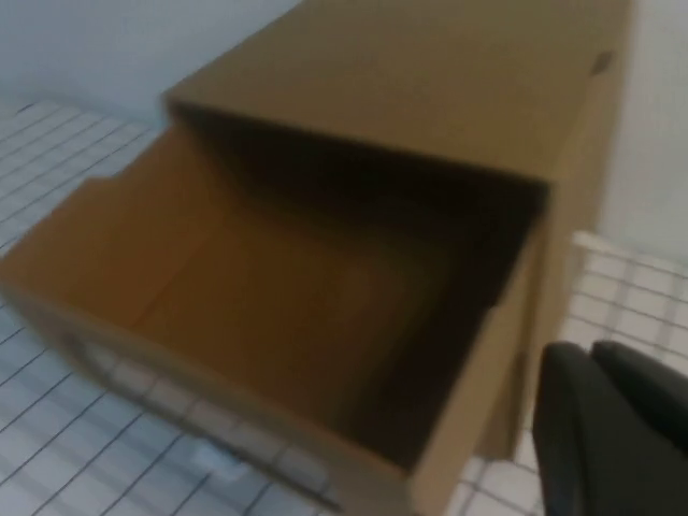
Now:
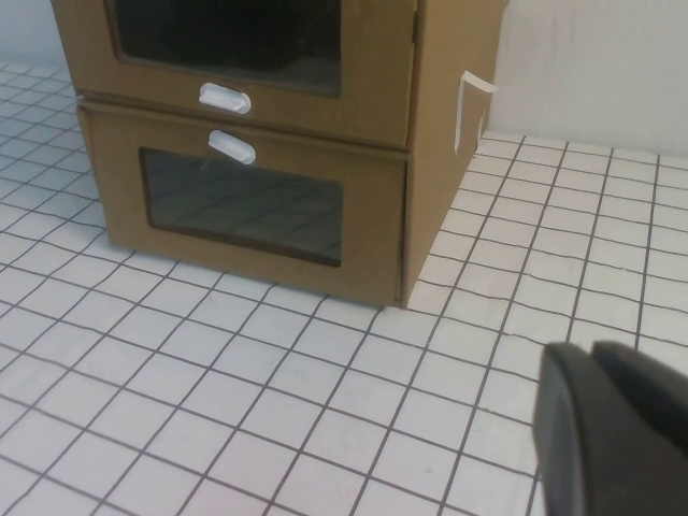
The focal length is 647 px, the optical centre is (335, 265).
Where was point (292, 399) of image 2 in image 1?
out of view
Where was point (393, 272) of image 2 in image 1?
[504, 437]
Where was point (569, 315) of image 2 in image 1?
hidden
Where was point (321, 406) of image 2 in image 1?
out of view
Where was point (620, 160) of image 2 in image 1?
out of view
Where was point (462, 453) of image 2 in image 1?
out of view
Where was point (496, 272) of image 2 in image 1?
hidden
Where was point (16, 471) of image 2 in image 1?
out of view
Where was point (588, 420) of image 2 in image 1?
on the gripper
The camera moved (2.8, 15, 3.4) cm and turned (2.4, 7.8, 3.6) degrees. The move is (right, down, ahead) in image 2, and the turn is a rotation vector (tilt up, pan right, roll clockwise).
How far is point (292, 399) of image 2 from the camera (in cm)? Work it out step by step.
Match in image 1: out of view, so can't triangulate
Estimated depth ≈ 45.7 cm
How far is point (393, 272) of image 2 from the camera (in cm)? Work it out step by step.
Match in image 1: (504, 437)
Lens distortion: small
Without the rotation = (504, 437) rotated by (-2.4, -7.8, -3.6) degrees = (425, 453)
Shift in y = 453 − 272 = 181 px
Pixels from centre = 453 − 265 = 188 px
Depth = (focal length × move down − pixels from centre × move ahead) ÷ shift = (647 × 15 − 188 × 3.4) ÷ 181 = (9705 − 639.2) ÷ 181 = 9065.8 ÷ 181 = 50.1 cm
